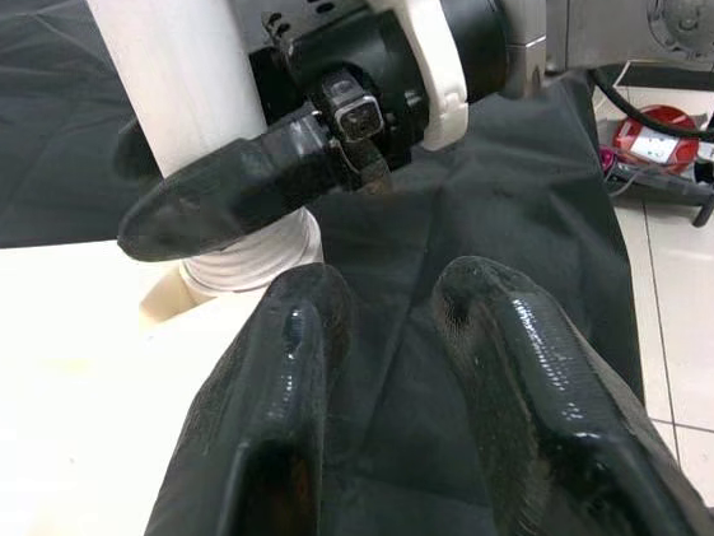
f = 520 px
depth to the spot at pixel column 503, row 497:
6.9 centimetres
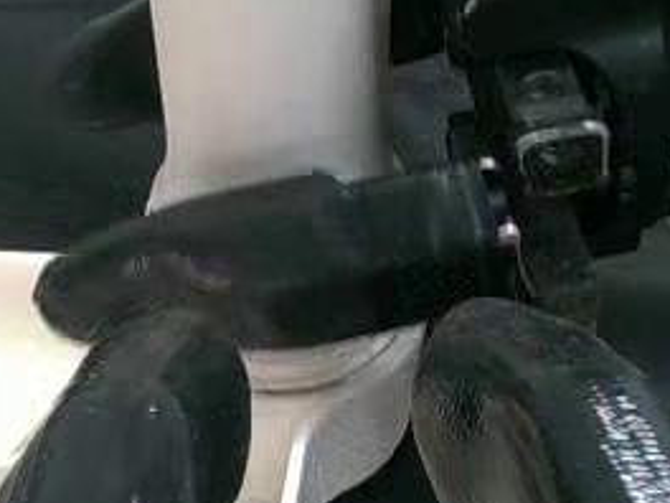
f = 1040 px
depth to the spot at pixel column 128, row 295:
14.9 centimetres
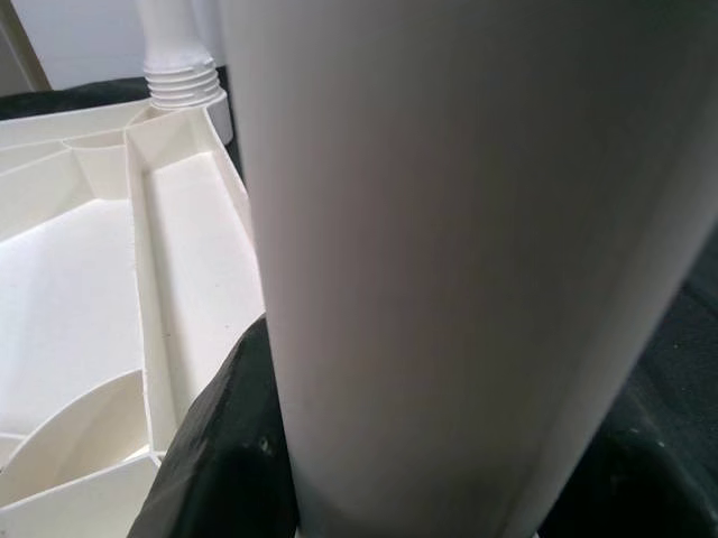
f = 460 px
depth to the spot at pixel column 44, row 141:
30.2 centimetres
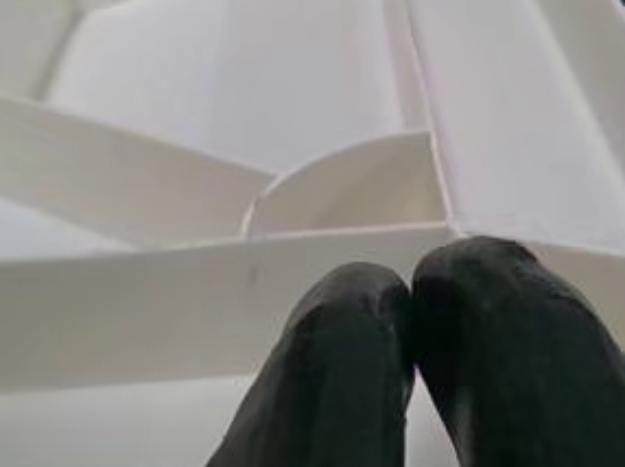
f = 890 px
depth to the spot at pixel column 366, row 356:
7.4 centimetres
